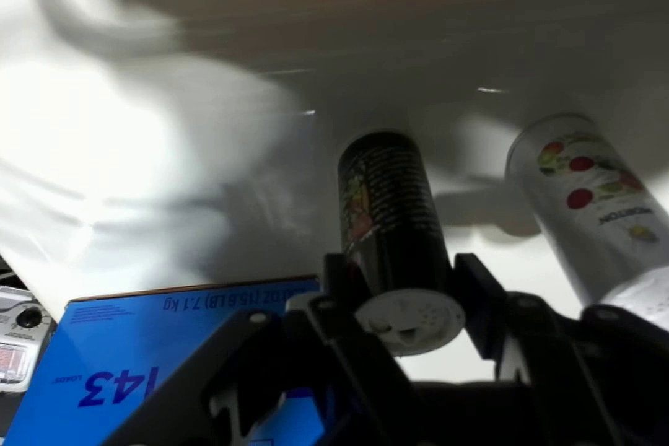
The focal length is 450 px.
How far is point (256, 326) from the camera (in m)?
0.113
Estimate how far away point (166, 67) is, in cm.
18.7
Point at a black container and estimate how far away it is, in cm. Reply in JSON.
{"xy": [385, 204], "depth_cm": 17.3}
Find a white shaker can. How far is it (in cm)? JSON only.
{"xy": [608, 211], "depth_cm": 15.7}
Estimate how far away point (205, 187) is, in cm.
22.8
